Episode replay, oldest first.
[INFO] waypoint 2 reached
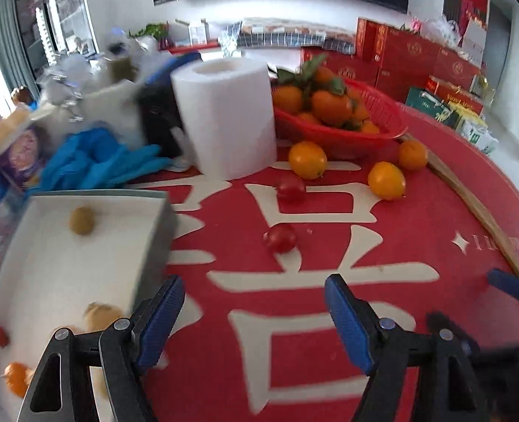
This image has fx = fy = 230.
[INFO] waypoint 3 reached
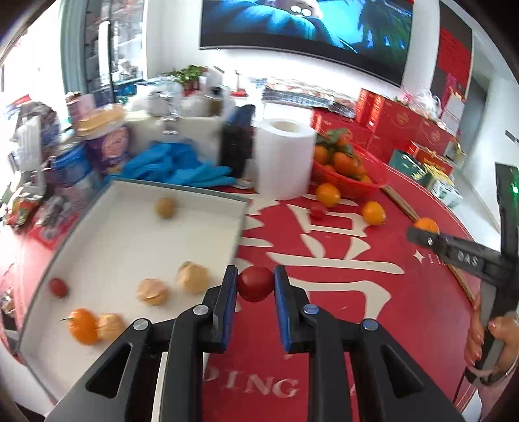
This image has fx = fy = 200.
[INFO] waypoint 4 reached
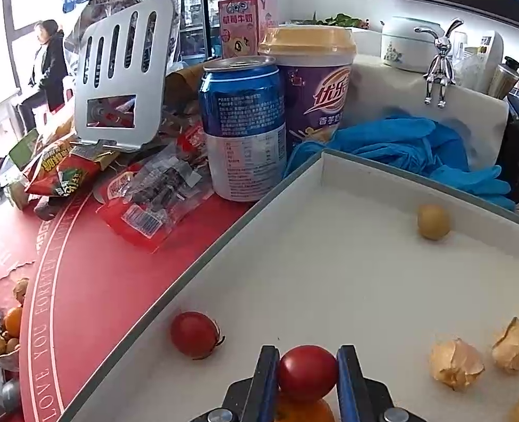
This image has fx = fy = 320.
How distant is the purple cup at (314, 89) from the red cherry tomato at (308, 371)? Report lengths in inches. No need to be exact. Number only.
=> 8
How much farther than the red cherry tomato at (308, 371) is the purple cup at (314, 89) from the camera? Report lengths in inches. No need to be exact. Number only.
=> 6
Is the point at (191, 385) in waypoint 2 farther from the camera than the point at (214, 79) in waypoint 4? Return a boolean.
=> false
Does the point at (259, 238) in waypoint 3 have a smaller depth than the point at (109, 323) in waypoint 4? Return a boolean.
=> false
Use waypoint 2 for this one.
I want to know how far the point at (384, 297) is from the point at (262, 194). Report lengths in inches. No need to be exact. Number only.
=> 5
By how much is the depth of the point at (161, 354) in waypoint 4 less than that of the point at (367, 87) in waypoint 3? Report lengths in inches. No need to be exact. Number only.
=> 47
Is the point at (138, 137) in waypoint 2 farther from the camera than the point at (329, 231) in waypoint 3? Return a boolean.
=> false
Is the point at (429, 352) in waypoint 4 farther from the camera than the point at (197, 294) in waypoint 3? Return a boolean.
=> false
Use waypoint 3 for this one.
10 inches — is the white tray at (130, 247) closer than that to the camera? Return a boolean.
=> true
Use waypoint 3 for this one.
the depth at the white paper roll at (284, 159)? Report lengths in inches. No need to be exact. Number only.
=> 9
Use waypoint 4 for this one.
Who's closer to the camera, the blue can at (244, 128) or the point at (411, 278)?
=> point at (411, 278)
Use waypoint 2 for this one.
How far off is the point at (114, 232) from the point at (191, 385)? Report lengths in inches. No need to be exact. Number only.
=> 6
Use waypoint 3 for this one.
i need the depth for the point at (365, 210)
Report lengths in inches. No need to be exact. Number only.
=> 10
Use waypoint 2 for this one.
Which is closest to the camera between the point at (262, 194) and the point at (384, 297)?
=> point at (384, 297)
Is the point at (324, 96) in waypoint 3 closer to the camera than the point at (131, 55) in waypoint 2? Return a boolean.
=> false
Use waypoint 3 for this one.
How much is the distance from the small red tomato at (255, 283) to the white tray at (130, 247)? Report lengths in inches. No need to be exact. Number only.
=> 7
